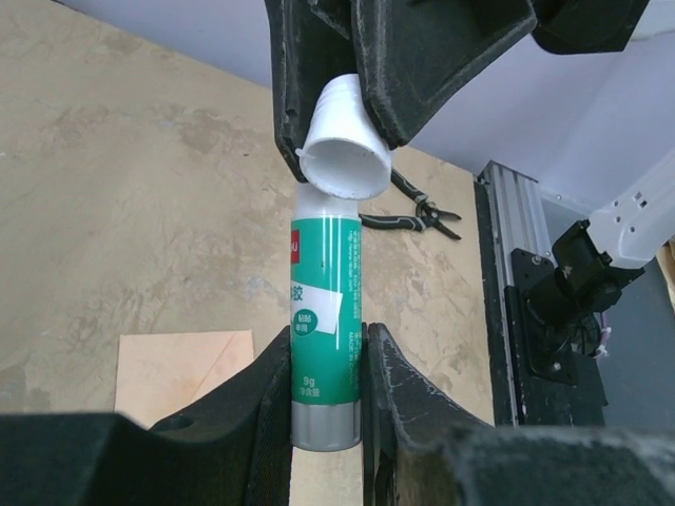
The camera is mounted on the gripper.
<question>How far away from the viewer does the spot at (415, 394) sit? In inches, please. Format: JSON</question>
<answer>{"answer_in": 3.4}</answer>
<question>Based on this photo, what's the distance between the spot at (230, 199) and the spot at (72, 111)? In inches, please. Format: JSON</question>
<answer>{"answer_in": 8.1}</answer>
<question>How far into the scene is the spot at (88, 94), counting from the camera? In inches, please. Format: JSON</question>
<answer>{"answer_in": 22.0}</answer>
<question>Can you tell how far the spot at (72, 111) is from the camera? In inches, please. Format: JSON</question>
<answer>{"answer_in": 21.0}</answer>
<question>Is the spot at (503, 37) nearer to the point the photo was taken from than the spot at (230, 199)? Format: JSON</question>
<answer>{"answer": true}</answer>
